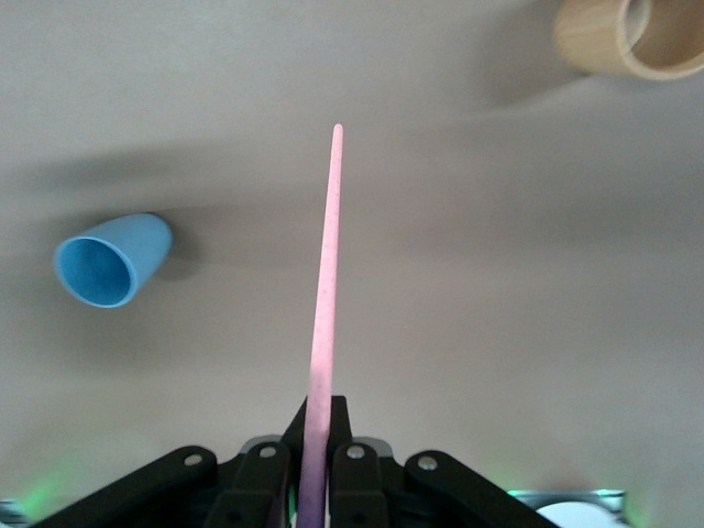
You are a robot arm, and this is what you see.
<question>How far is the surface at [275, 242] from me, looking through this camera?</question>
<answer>Looking through the camera, the surface at [275, 242] is about 49.4 centimeters away.</answer>
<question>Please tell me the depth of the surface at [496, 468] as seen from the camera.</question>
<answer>The camera sees the surface at [496, 468] at a depth of 62.9 centimeters.</answer>
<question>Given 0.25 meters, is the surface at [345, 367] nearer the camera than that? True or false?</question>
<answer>false</answer>
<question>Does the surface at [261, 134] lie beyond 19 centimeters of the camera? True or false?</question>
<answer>true</answer>
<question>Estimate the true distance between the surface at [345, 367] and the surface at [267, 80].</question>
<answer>The real-world distance between the surface at [345, 367] and the surface at [267, 80] is approximately 35.9 centimeters.</answer>
